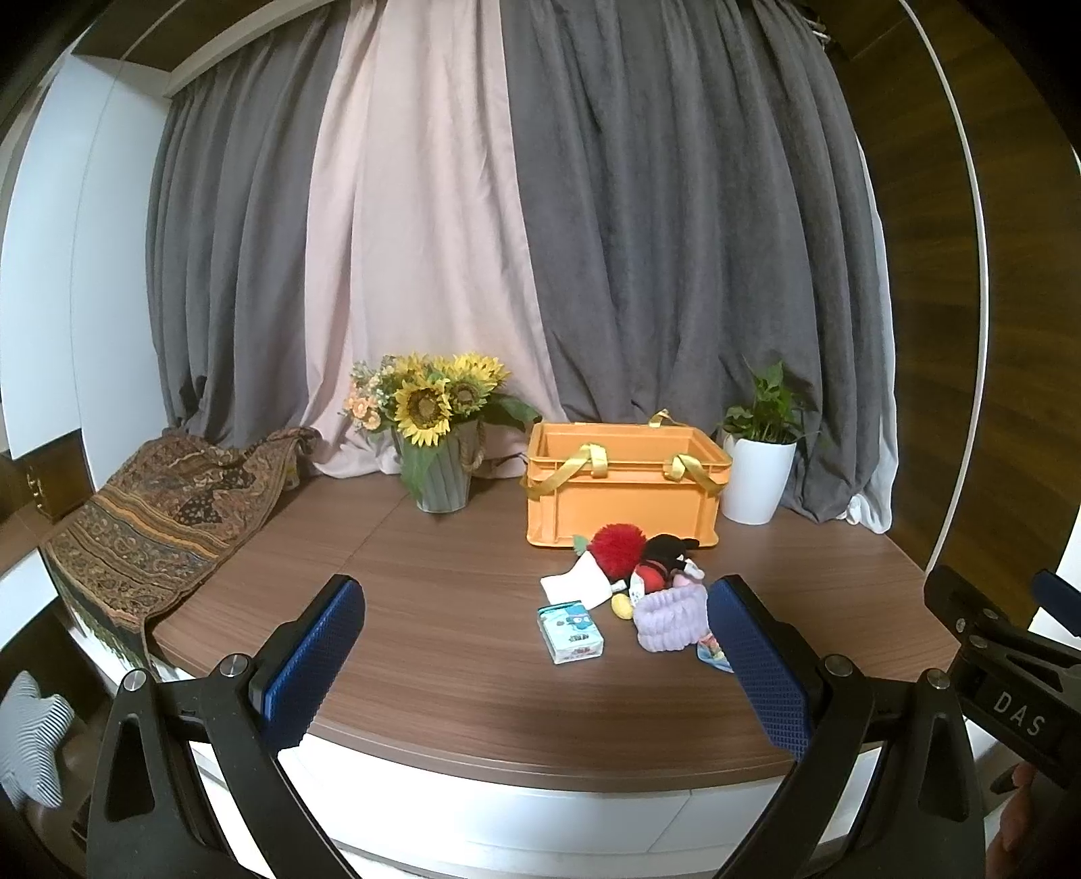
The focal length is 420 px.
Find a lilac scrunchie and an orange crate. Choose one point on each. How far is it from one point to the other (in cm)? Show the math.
Lilac scrunchie: pixel (669, 619), depth ≈ 37.1 cm
Orange crate: pixel (622, 497), depth ≈ 56.1 cm
Gap in the image plane ≈ 10.4 cm
Depth gap = 56.1 - 37.1 = 19.0 cm
Straight-line distance = √(gap in the image plane² + depth gap²) = √(10.4² + 19.0²) = 21.7 cm
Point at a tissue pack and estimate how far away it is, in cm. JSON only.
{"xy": [570, 633], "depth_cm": 39.3}
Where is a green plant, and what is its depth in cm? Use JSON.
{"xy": [761, 467], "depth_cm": 59.8}
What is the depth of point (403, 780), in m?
0.289
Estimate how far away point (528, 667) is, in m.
0.381
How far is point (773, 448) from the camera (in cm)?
57.9
